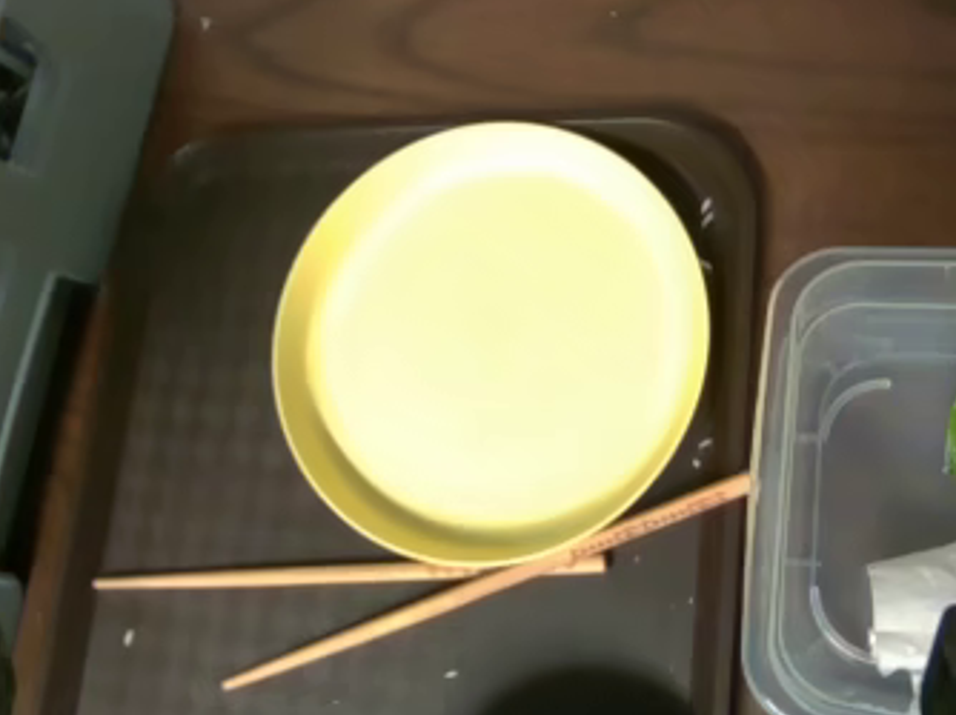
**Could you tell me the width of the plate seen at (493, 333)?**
186 mm

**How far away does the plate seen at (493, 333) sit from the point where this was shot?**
396 mm

